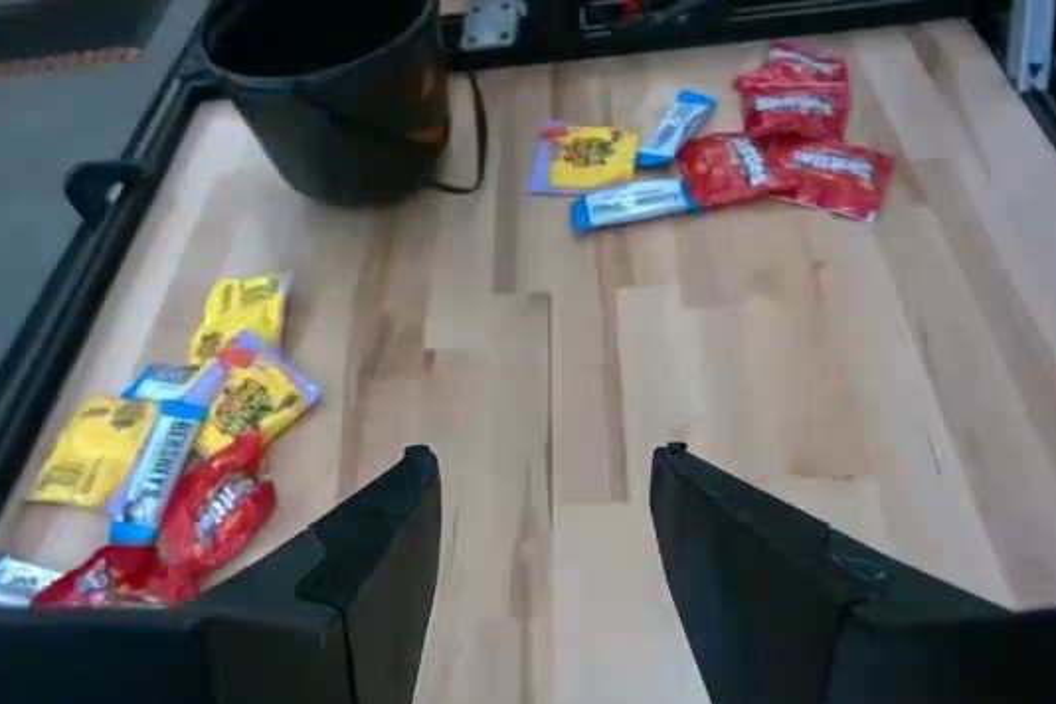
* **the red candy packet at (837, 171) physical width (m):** 0.082
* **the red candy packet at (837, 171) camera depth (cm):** 45.8
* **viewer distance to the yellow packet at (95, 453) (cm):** 41.9
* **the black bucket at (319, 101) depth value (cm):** 41.5
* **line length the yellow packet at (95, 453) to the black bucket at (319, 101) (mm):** 274
